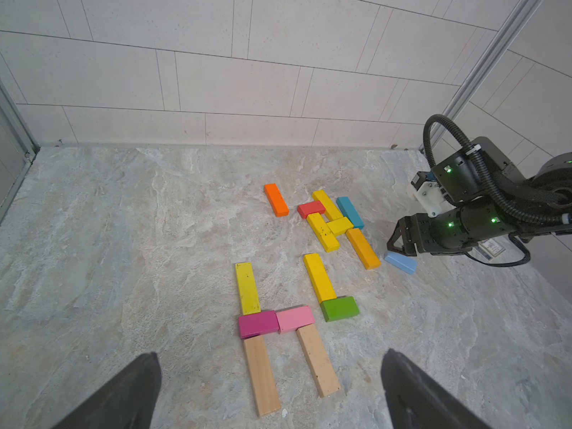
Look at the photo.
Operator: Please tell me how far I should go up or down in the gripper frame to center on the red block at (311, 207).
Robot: Down by 11.9 centimeters.
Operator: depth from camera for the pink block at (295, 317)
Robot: Approximately 37.2 centimeters.
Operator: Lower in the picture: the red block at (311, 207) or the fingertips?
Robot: The fingertips.
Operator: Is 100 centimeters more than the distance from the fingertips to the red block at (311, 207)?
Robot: Yes.
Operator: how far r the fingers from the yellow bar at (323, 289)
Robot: Approximately 33.3 centimeters.
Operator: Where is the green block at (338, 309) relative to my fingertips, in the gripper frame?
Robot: Right by 10.8 centimeters; down by 20.6 centimeters; forward by 23.0 centimeters.
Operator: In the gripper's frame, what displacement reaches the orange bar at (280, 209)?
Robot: Right by 1.7 centimeters; down by 11.4 centimeters; forward by 40.4 centimeters.
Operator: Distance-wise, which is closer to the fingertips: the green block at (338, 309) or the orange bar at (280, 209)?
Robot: The green block.
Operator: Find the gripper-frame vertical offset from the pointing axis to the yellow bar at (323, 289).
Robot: Down by 19.2 centimeters.
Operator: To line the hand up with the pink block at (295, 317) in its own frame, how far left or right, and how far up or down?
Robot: Right by 3.5 centimeters; down by 20.1 centimeters.
